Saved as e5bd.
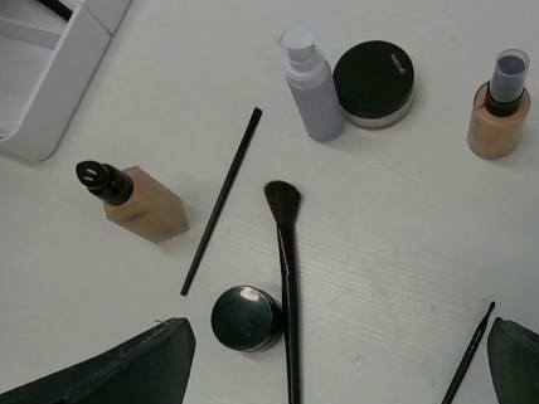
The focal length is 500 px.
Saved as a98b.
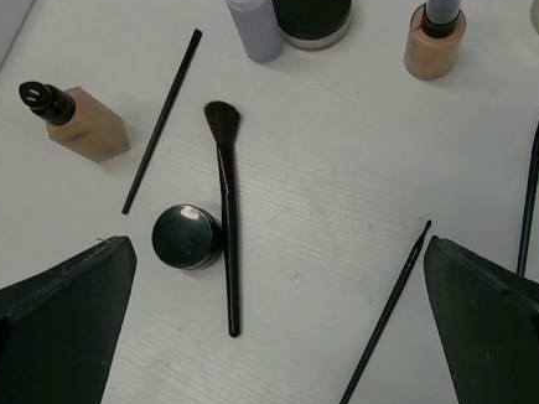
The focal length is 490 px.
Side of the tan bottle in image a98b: left.
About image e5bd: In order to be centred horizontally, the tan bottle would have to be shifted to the right.
